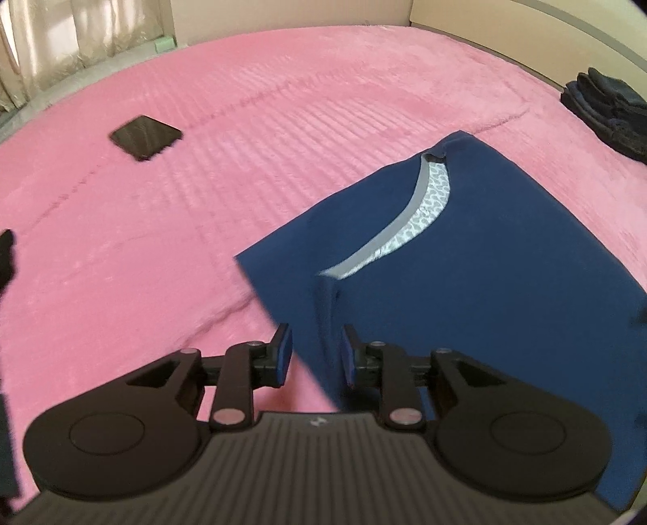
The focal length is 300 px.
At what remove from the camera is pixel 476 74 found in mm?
615

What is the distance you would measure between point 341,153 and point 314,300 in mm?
197

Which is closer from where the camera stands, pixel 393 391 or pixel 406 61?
pixel 393 391

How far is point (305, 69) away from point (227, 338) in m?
0.544

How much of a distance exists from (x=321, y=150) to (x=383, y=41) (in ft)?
2.354

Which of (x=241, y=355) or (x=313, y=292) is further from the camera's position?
(x=313, y=292)

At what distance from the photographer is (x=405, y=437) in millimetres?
53

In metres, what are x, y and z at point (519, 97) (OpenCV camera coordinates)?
(0.502, -0.411, 0.554)

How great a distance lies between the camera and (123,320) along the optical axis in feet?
0.656

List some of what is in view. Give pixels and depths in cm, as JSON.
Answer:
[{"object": "pink bed cover", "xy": [182, 242], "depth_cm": 24.6}, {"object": "navy T-shirt", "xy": [465, 283], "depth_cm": 21.1}, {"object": "dark phone", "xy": [146, 137], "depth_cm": 35.2}]

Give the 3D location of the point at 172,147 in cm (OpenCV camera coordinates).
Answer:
(-19.3, -14.7, 33.8)

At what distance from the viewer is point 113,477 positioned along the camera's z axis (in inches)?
1.34

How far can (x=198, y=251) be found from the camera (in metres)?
0.242

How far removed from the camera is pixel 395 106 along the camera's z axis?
0.419 metres

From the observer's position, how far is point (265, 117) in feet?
1.249

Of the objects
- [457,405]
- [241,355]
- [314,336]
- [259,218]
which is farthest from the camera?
[259,218]

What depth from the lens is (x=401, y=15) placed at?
1123 millimetres

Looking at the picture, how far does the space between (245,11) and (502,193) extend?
109.4 cm
